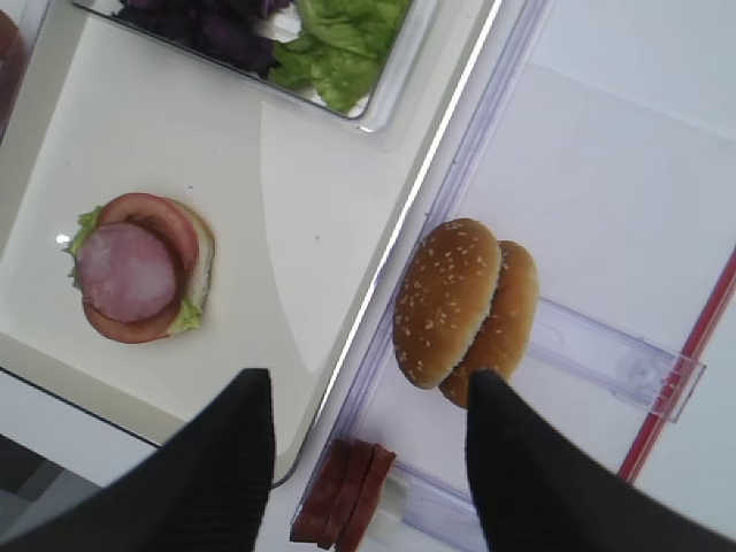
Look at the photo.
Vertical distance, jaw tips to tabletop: 23 cm
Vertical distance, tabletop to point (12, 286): 0 cm
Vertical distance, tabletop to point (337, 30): 3 cm
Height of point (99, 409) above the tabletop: 2 cm
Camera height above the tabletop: 35 cm
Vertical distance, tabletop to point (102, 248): 4 cm
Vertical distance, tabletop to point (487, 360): 8 cm
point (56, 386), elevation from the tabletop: 2 cm
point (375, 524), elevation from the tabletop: 5 cm
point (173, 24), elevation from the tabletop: 4 cm
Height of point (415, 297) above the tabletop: 7 cm
